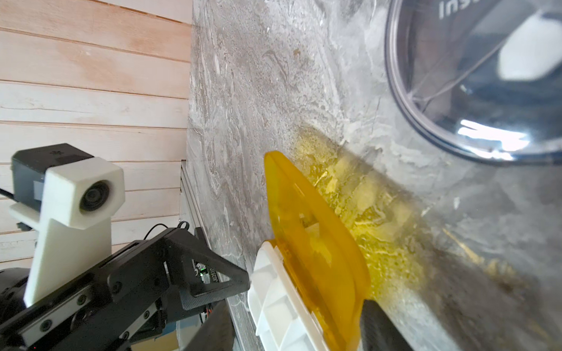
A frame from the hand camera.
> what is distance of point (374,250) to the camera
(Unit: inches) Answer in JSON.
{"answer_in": 4.6}
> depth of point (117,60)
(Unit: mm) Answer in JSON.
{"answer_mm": 449}
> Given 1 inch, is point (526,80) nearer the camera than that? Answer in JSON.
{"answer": false}
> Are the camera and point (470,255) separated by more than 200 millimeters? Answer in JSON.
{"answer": false}
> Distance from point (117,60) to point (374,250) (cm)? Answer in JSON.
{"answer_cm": 50.9}
